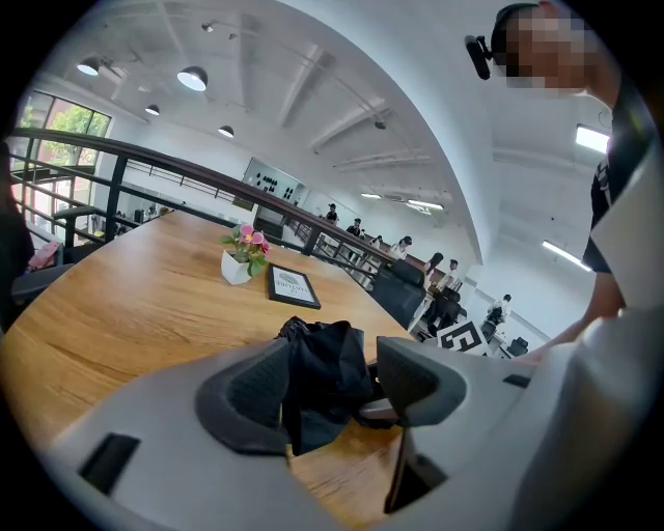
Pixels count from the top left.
(1) Does the umbrella located at <323, 362> lie beyond 0.26 feet of the camera? Reply YES or NO.
Solution: YES
(2) distance camera pixel <286, 138>
(Unit: feet) Just the number.
Solution: 14.3
(3) Please tell me the depth of pixel <340, 142> as seen from the camera. (Unit: feet) Just the number.
Solution: 13.0
